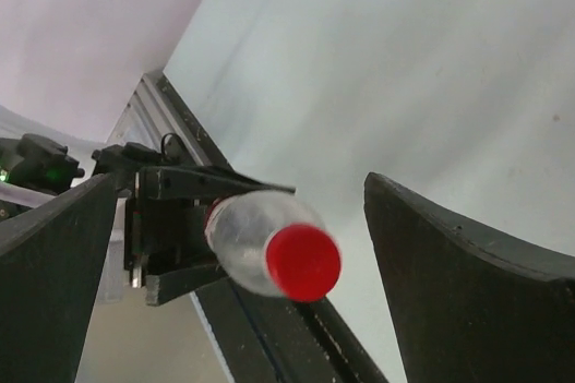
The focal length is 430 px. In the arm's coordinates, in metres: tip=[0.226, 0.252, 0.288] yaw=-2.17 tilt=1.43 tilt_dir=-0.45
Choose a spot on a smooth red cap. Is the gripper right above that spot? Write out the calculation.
Smooth red cap: at (304, 264)
Going straight down, the gripper lands at: (505, 270)
Offset right in the image ≈ -0.017 m
Offset up in the image ≈ -0.020 m
Image right, in the arm's axes = (cos(yaw), sin(yaw)) = (cos(-2.17), sin(-2.17)) = (-0.564, -0.826)
Image up, in the arm's axes = (-sin(yaw), cos(yaw)) = (0.826, -0.564)
Move = offset right × image right + offset up × image up = -0.017 × (-0.564, -0.826) + (-0.020) × (0.826, -0.564) = (-0.007, 0.025) m
Target = tip + move = (0.226, 0.252) + (-0.007, 0.025) = (0.219, 0.277) m
Distance to move = √((-0.007)² + 0.025²) = 0.026 m
Lined up (within 0.02 m)? 0.026 ≥ 0.02, so no
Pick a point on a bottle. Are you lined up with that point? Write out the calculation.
Bottle: at (267, 239)
Going straight down, the gripper lands at: (505, 270)
Offset right in the image ≈ -0.038 m
Offset up in the image ≈ -0.005 m (measured in the arm's xy plane; from this camera angle, the point appears above the landing spot)
Image right, in the arm's axes = (cos(yaw), sin(yaw)) = (cos(-2.17), sin(-2.17)) = (-0.564, -0.826)
Image up, in the arm's axes = (-sin(yaw), cos(yaw)) = (0.826, -0.564)
Move = offset right × image right + offset up × image up = -0.038 × (-0.564, -0.826) + (-0.005) × (0.826, -0.564) = (0.017, 0.034) m
Target = tip + move = (0.226, 0.252) + (0.017, 0.034) = (0.243, 0.286) m
Distance to move = √(0.017² + 0.034²) = 0.038 m
Lined up (within 0.02 m)? 0.038 ≥ 0.02, so no
